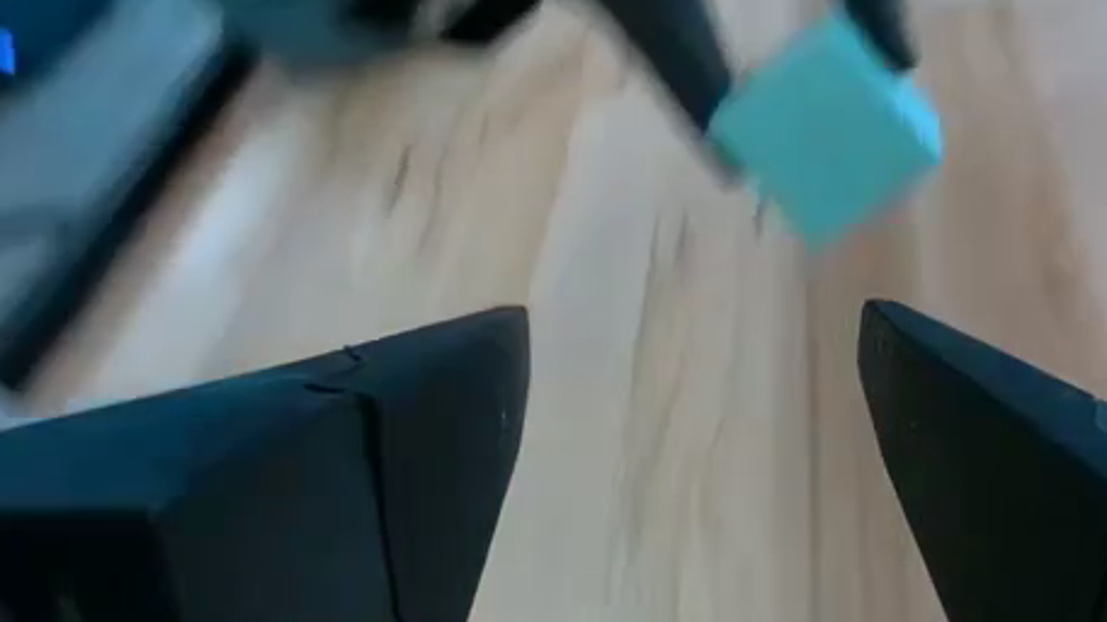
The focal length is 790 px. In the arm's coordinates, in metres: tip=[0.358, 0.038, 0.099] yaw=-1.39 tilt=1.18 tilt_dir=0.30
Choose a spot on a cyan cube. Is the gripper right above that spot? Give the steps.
Cyan cube: pixel (824, 125)
Where the gripper would land: (798, 618)
Gap right in the picture ≈ 0.026 m
Gap up in the picture ≈ 0.049 m
Picture right, in the arm's axes = (cos(yaw), sin(yaw)) = (cos(-1.39), sin(-1.39)) = (0.180, -0.984)
Picture up, in the arm's axes = (-sin(yaw), cos(yaw)) = (0.984, 0.180)
Move = gap right × picture right + gap up × picture up = 0.026 × (0.180, -0.984) + 0.049 × (0.984, 0.180) = (0.053, -0.017) m
Target = tip + move = (0.358, 0.038) + (0.053, -0.017) = (0.411, 0.021) m
Distance to move = √(0.053² + (-0.017)²) = 0.056 m
Lined up (within 0.02 m)? 0.056 ≥ 0.02, so no
